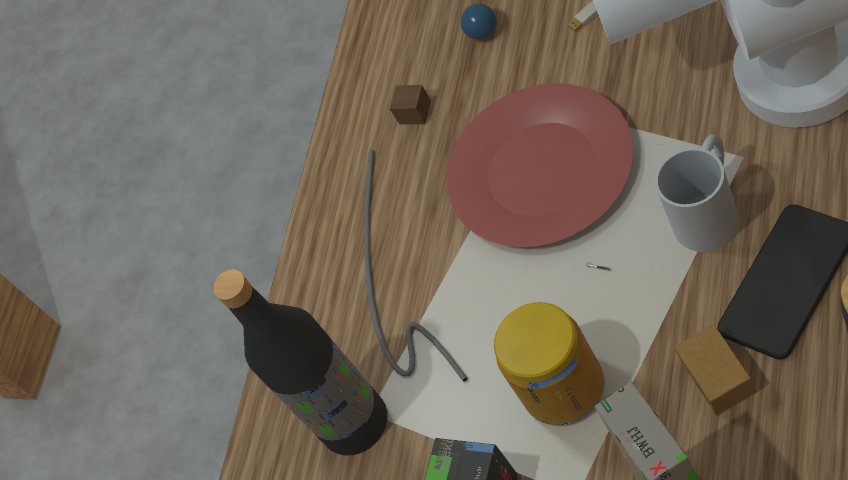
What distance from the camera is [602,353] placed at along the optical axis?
5.117ft

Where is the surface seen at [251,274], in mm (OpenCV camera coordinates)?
(-322, 64, 2905)

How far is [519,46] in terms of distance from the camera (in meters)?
1.797

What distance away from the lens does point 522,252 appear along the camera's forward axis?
165.3cm

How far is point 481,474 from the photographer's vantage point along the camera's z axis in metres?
1.453

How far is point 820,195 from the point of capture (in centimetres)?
156.8

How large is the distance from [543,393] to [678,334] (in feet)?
0.546

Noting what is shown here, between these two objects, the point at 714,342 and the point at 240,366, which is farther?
the point at 240,366

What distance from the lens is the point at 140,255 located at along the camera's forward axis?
3020 millimetres

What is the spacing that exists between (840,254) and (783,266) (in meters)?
0.056

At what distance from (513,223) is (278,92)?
5.011 feet

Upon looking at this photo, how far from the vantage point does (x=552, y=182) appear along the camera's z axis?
1680mm

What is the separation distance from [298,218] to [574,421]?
1.432 ft

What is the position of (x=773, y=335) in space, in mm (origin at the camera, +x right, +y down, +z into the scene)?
(337, 92, 1498)

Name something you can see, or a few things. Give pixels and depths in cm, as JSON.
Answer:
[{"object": "jar", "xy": [548, 363], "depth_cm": 144.6}]

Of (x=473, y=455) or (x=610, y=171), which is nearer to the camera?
(x=473, y=455)

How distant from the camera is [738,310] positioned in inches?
60.02

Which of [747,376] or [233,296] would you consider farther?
[747,376]
